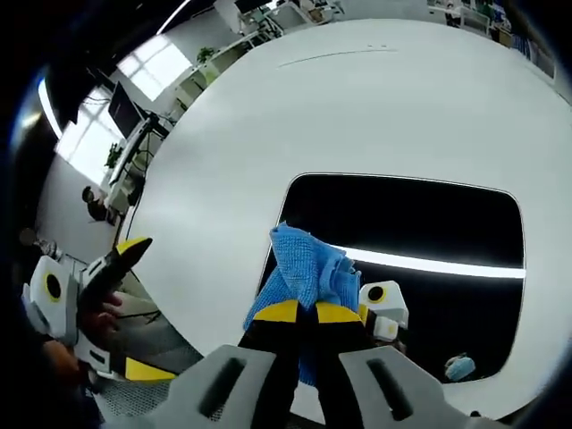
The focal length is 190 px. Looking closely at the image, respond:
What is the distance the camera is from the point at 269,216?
18.5cm

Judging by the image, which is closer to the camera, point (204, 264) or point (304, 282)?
point (304, 282)

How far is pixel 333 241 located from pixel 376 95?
209 mm

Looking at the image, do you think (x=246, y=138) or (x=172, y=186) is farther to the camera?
(x=172, y=186)

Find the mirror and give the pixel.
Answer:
[420,232]

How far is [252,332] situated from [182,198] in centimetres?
28.0

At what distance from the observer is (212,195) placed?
0.789 ft

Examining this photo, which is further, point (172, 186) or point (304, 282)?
point (172, 186)

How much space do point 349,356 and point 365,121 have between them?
0.22 metres

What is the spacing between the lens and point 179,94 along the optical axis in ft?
10.01

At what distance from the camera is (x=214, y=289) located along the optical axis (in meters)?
0.18

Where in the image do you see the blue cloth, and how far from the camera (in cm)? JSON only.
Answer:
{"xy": [306, 264], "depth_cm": 10.9}

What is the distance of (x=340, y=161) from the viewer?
6.98 inches

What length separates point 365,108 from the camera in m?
0.20

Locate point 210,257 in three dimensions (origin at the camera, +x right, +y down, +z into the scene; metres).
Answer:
(-0.099, 0.046, 0.197)

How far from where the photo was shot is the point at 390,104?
18.4cm

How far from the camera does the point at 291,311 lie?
89 millimetres

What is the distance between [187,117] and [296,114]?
20.41 inches

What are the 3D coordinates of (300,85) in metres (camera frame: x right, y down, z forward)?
(0.008, -0.239, 0.279)
